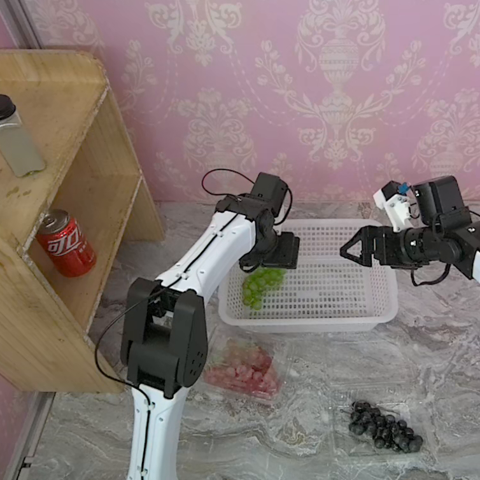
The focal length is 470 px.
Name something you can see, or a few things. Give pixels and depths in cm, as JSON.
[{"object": "black grape bunch", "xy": [386, 431], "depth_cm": 83.5}, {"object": "red cola can", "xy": [72, 254], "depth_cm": 77.4}]
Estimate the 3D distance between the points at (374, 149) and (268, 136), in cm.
25.2
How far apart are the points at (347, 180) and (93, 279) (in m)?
0.643
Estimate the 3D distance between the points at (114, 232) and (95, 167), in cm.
17.5
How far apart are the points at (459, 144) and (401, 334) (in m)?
0.473
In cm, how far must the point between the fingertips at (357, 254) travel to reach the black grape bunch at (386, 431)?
31.8
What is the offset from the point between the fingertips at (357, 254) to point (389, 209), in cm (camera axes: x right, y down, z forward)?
4.8, -7.7, -6.0
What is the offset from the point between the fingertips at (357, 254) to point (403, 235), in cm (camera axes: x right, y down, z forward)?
6.6, -3.2, -9.7
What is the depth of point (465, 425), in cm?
87.6
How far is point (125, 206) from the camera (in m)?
0.936
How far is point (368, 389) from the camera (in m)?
0.915
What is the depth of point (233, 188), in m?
1.229
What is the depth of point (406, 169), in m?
1.183
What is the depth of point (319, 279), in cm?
107.2
